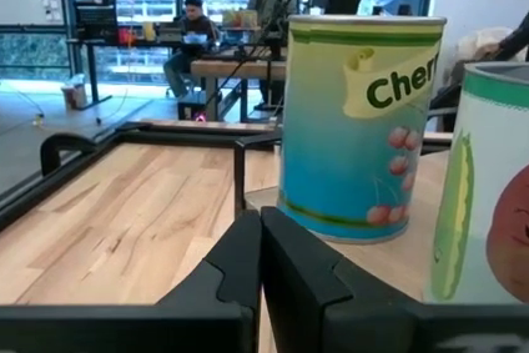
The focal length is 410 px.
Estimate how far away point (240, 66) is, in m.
2.102
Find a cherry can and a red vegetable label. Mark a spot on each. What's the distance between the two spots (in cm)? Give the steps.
Cherry can: at (359, 127), depth ≈ 17.0 cm
Red vegetable label: at (528, 193), depth ≈ 10.4 cm
Difference in the image plane ≈ 3.0 cm
Depth difference = 17.0 - 10.4 = 6.6 cm
Total distance = √(difference in the image plane² + depth difference²) = √(3.0² + 6.6²) = 7.2 cm
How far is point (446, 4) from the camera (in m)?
4.797
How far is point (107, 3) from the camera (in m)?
4.497
